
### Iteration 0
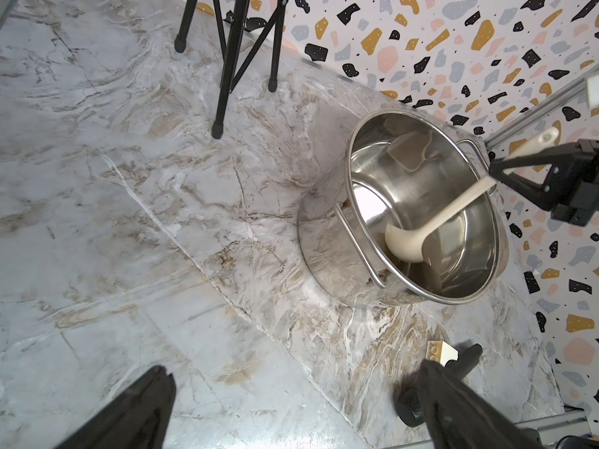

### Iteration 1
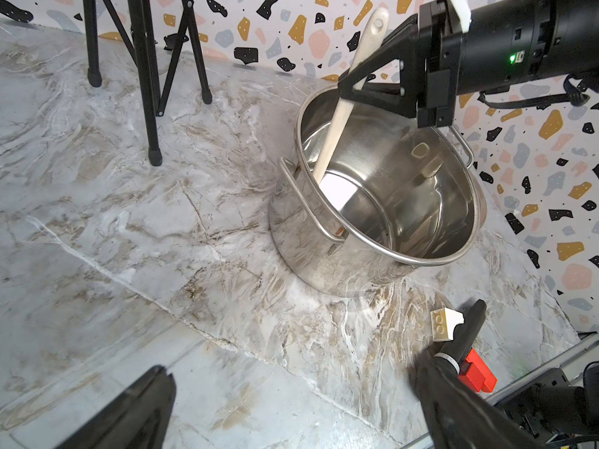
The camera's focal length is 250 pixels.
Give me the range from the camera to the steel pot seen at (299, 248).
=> approximately 33.5 centimeters
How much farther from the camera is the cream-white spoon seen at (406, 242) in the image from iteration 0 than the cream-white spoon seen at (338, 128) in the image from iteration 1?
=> 12.9 centimeters
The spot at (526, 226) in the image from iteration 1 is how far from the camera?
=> approximately 69.0 centimeters
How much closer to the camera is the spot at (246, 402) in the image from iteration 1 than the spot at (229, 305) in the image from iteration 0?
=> 5.5 centimeters
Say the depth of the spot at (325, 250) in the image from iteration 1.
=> approximately 29.6 centimeters
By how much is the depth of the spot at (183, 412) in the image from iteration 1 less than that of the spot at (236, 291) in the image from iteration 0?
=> 9.0 centimeters
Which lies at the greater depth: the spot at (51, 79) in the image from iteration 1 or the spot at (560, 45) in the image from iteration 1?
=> the spot at (51, 79) in the image from iteration 1
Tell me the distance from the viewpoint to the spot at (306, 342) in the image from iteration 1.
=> approximately 34.6 centimeters
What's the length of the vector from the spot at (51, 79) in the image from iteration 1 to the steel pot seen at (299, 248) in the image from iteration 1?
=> approximately 45.4 centimeters
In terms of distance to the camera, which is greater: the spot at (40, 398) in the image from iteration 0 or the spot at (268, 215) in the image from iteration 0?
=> the spot at (268, 215) in the image from iteration 0
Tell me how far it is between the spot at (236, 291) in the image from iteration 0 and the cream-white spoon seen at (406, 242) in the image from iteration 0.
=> approximately 28.2 centimeters
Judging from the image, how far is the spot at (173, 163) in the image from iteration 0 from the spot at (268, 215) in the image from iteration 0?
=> approximately 16.0 centimeters
